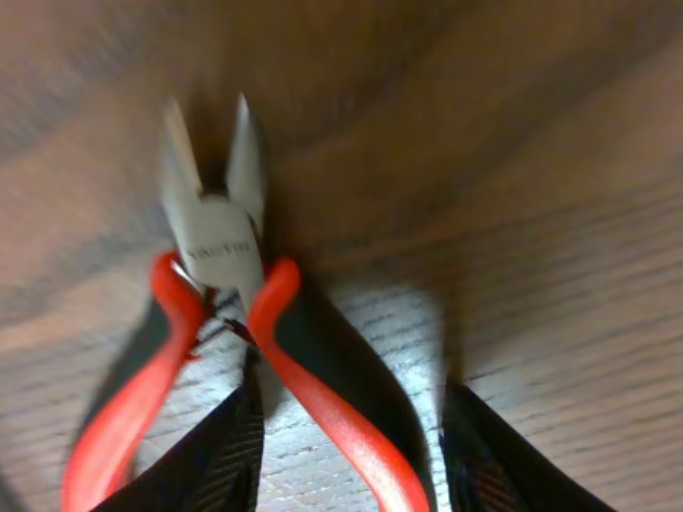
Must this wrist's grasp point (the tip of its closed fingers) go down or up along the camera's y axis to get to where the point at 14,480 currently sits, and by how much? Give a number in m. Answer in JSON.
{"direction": "down", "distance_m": 0.018}

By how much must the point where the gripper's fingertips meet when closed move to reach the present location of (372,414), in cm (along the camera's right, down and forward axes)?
(0.4, -0.6, -1.2)

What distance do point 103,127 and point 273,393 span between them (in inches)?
2.31

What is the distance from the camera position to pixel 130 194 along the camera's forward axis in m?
0.08

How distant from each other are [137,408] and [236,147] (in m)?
0.05

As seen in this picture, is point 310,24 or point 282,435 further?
point 282,435

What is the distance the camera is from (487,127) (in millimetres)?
73

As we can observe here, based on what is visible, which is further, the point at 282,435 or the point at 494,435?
the point at 282,435

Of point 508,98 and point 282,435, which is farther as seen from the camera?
point 282,435

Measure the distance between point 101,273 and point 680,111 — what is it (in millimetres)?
102

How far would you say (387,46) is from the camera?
0.07 metres

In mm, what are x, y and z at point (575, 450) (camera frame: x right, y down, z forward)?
(51, 42, 99)

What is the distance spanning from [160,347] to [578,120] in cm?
8.0

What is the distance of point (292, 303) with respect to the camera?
0.08m

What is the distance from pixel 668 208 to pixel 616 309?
0.066 ft

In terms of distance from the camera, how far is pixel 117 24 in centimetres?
6.9

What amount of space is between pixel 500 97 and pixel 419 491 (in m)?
0.07

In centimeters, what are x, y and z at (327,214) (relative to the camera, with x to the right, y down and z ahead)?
(-0.2, -0.7, 8.0)

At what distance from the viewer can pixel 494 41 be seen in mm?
68

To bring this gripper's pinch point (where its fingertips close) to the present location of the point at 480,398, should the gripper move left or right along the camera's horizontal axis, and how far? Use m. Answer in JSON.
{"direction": "right", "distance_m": 0.025}

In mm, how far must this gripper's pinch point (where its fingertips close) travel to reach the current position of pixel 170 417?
38

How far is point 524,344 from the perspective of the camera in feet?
0.29

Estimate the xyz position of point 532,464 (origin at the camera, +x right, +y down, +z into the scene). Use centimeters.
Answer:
(2.7, 3.0, 6.5)

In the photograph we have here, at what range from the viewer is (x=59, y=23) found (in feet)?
0.23

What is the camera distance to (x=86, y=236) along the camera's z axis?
0.274 ft
